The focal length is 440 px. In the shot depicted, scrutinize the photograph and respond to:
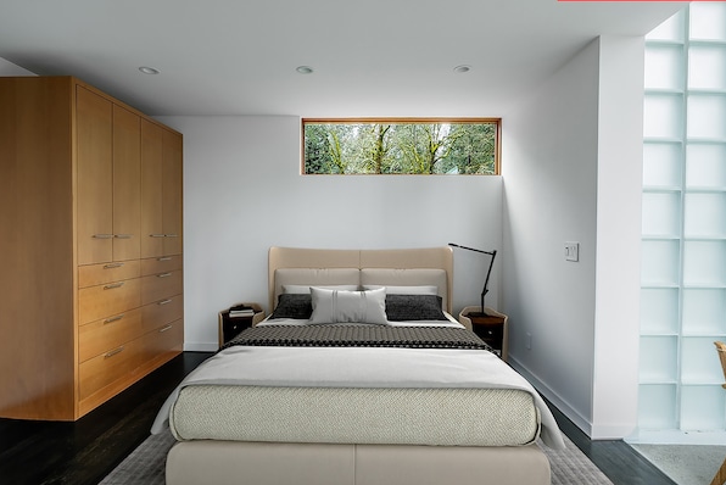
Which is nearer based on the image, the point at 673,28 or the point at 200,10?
the point at 200,10

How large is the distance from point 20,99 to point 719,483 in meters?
4.52

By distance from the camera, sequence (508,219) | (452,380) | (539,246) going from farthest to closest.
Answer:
1. (508,219)
2. (539,246)
3. (452,380)

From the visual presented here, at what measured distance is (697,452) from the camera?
2.54m

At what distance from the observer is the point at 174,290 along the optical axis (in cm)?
433

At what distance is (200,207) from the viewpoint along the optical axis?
4.49 m

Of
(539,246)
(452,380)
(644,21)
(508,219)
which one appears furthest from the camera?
(508,219)

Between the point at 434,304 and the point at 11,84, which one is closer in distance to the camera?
the point at 11,84

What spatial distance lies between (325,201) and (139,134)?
1.78 metres

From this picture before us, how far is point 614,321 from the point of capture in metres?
2.68

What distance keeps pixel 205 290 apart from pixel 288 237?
3.36ft

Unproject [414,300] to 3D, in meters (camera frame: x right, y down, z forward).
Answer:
(0.45, 0.50, 3.80)

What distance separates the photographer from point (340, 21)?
2.43m

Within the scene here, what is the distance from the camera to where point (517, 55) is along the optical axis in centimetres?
291

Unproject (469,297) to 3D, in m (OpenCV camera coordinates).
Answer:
(1.09, 0.57, 4.51)

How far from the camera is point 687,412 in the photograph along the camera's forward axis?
9.18 ft

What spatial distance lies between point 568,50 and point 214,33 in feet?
7.29

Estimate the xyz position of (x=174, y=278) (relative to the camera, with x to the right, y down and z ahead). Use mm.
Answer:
(-1865, 355, 4331)

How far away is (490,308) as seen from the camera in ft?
14.3

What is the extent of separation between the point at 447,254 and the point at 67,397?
3293mm

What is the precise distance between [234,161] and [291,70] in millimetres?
1583

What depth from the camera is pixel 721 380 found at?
108 inches

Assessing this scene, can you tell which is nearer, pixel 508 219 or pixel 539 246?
pixel 539 246
